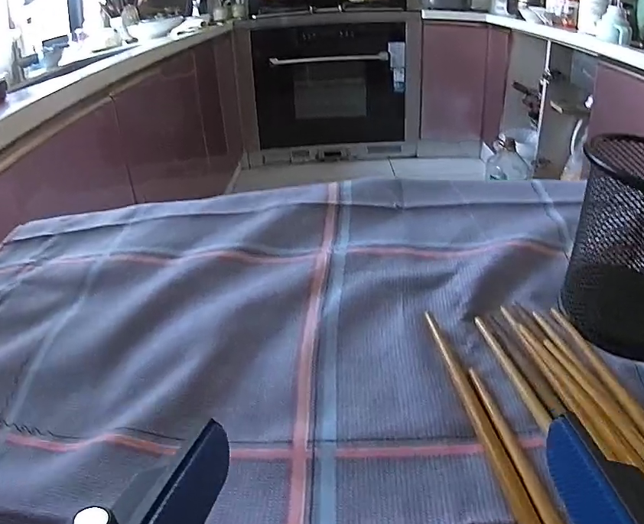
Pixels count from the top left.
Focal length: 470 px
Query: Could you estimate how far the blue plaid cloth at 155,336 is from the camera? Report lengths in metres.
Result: The depth is 0.229 m.
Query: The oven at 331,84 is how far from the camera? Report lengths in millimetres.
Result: The oven at 331,84 sits about 2213 mm away.
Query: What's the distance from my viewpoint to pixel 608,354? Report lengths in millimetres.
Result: Roughly 195 mm.
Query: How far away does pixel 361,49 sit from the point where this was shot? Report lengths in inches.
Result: Approximately 82.9 in.
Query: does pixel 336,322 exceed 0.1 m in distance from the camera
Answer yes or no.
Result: yes
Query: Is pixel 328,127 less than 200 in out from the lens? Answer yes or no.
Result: yes
